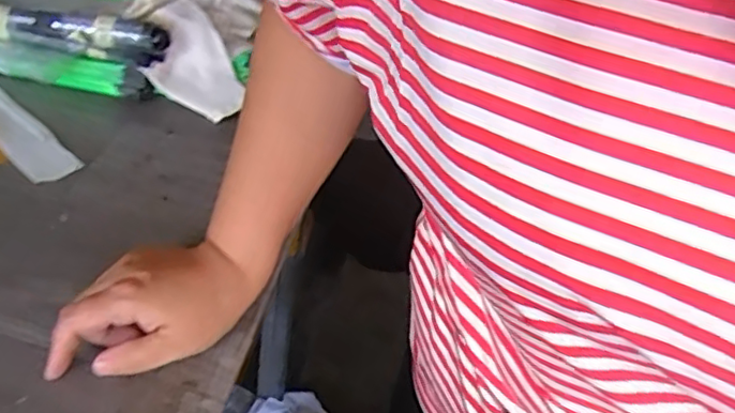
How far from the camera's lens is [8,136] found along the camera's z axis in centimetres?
53.3

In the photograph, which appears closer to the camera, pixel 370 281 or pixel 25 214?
pixel 25 214

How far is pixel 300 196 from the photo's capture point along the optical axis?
0.438 m

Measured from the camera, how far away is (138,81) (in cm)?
59.5

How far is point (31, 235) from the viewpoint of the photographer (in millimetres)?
471

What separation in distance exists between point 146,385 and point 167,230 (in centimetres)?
13.3

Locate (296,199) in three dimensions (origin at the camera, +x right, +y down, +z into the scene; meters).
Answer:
(-0.048, -0.005, 0.435)

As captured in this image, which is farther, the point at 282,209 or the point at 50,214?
the point at 50,214

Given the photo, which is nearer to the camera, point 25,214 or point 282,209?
point 282,209

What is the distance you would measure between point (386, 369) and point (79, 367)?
103.0 centimetres

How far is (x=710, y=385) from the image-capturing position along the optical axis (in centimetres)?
19.7

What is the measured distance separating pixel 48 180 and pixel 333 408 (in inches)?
35.77

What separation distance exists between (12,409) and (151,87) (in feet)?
1.077

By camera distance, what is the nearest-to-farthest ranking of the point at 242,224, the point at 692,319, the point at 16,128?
the point at 692,319
the point at 242,224
the point at 16,128

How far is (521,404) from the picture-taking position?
344 millimetres

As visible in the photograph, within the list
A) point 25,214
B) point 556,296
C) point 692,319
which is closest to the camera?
point 692,319

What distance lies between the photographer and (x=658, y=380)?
0.699ft

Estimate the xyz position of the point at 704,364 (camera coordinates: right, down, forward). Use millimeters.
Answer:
(90, 43, 193)

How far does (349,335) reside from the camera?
4.474ft

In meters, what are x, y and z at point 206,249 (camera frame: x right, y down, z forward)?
(-0.106, 0.028, 0.426)

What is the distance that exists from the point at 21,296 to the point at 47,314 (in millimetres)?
26

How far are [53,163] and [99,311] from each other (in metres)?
0.212

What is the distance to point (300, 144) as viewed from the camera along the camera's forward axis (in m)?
0.423
